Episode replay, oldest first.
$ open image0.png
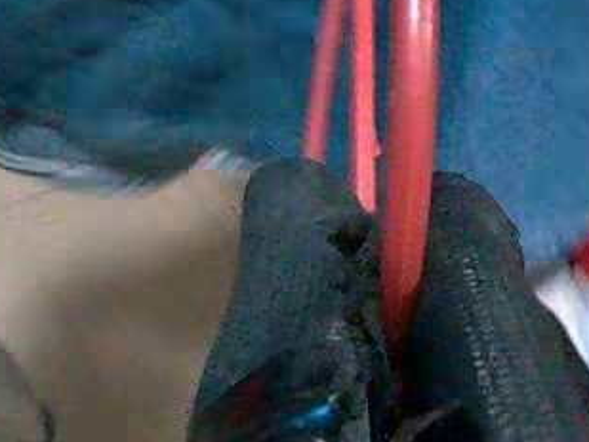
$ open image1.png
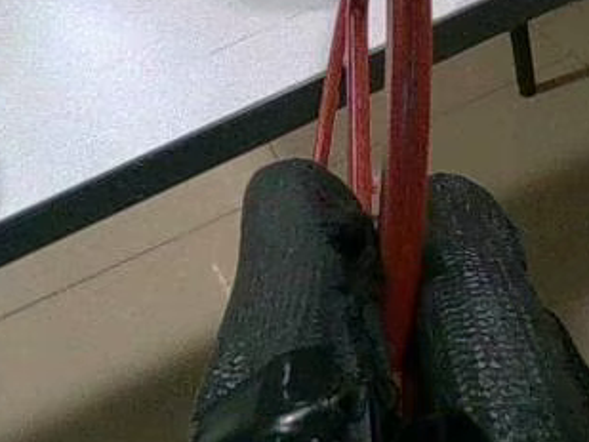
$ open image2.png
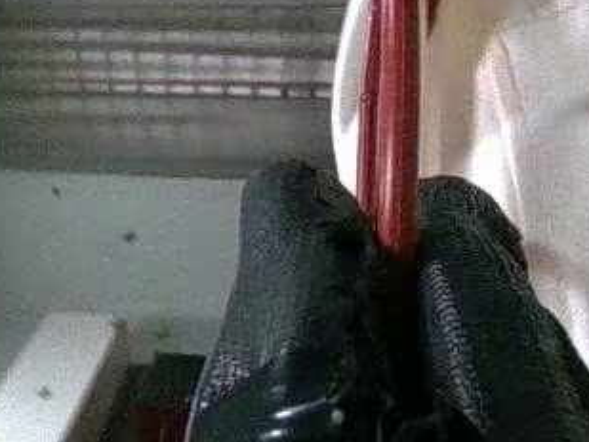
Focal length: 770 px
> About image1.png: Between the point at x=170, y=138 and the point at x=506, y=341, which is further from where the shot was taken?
The point at x=170, y=138.
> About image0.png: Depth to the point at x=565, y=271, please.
289 millimetres.
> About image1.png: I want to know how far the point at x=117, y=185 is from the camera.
230 millimetres.
